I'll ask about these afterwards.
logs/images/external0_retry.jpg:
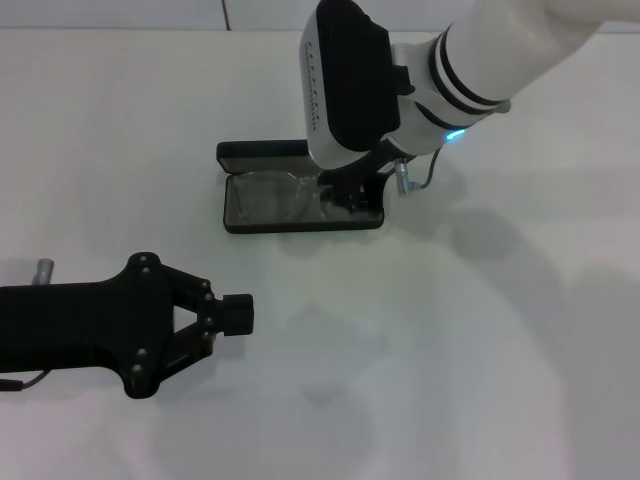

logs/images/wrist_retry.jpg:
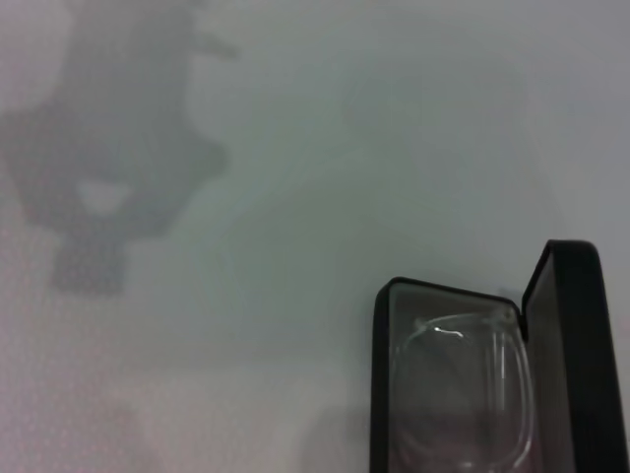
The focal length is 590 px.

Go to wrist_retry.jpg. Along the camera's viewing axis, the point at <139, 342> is 23 centimetres out.
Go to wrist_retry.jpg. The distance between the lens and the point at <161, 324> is 24 centimetres.
